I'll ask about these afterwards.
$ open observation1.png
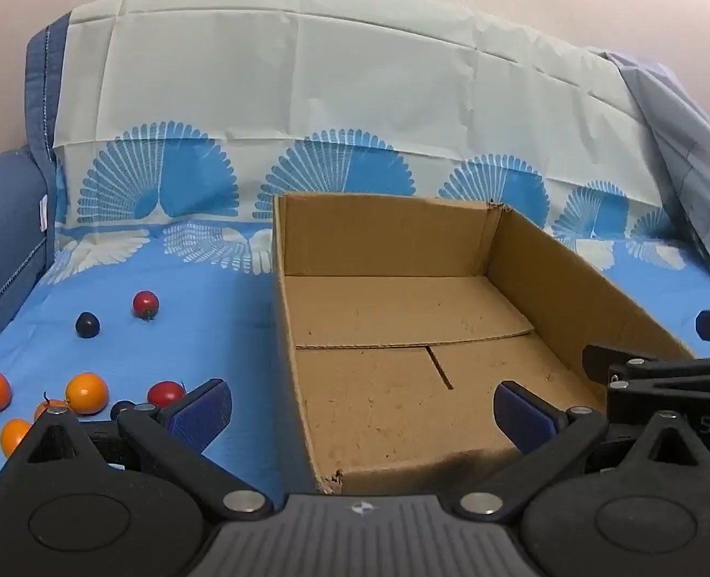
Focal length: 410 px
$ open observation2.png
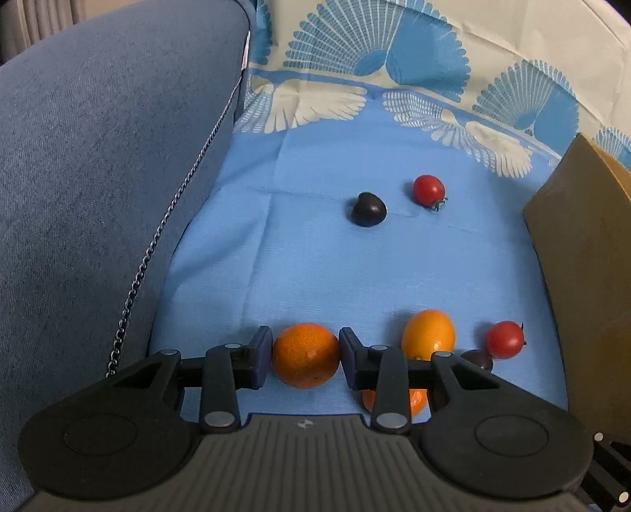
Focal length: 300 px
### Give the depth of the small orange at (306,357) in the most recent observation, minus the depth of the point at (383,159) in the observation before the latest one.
-0.526 m

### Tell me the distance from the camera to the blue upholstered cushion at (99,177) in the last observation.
about 0.105 m

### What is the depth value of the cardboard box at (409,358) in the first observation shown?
about 0.376 m

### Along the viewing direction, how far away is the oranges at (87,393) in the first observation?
about 0.281 m

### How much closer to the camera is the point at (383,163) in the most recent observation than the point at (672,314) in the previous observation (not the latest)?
0.252 m

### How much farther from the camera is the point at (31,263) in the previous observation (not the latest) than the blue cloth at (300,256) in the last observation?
0.232 m

